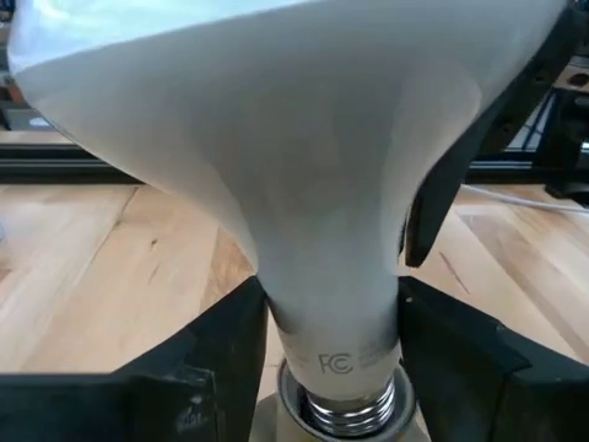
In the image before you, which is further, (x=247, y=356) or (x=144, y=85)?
(x=247, y=356)

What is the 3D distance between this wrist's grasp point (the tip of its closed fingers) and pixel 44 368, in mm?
184

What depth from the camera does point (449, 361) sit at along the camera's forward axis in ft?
0.248

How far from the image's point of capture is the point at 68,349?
22.1 centimetres

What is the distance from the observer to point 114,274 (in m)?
0.281

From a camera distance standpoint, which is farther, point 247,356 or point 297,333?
point 297,333

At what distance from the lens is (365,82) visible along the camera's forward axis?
0.050m

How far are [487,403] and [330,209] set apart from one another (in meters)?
0.041

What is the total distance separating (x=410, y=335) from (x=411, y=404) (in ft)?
0.135

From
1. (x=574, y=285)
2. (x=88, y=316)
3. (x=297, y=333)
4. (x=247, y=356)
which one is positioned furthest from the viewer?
(x=574, y=285)

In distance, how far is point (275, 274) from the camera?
84mm

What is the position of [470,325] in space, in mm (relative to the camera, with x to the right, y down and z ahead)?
(32, 19, 72)

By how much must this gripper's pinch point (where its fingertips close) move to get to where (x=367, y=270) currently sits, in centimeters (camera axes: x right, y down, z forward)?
(0.3, -1.0, -2.8)

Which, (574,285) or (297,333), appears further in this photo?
(574,285)

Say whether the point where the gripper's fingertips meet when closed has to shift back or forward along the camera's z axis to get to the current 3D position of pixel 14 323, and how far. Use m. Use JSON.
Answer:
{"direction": "forward", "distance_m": 0.128}

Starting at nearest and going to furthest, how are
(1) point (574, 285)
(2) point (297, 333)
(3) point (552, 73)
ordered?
(2) point (297, 333) < (3) point (552, 73) < (1) point (574, 285)

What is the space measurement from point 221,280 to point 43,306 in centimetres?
11.2

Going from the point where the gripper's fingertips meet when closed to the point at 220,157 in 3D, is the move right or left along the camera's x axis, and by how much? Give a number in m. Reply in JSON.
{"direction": "left", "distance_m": 0.023}

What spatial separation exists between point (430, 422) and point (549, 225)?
341mm

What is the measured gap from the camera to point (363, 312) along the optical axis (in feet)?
0.293

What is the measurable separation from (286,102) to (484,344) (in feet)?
0.166

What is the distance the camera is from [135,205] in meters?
0.375

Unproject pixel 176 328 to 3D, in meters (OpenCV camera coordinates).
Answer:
(-0.071, 0.064, 0.238)

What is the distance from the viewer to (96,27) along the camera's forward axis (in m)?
0.050

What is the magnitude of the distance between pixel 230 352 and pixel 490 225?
347mm

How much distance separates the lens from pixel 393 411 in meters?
0.120

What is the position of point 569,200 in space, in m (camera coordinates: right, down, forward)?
(0.287, -0.021, 0.405)
